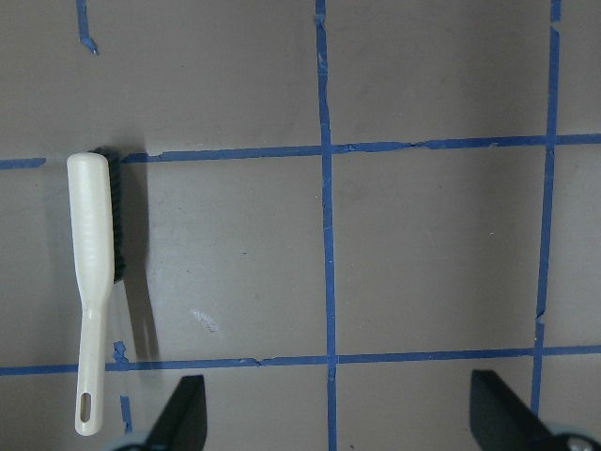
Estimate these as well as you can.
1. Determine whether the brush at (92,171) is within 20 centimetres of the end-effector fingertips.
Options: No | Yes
No
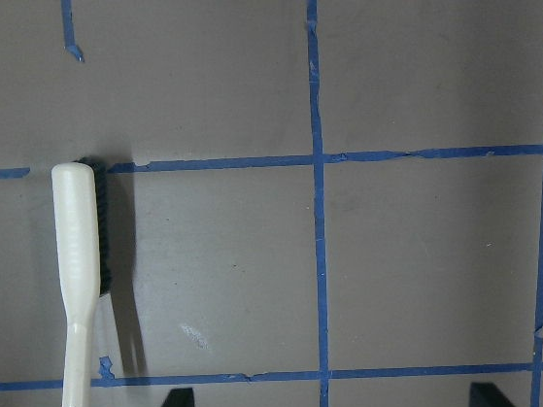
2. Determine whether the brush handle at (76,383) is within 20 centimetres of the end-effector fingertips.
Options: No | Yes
No
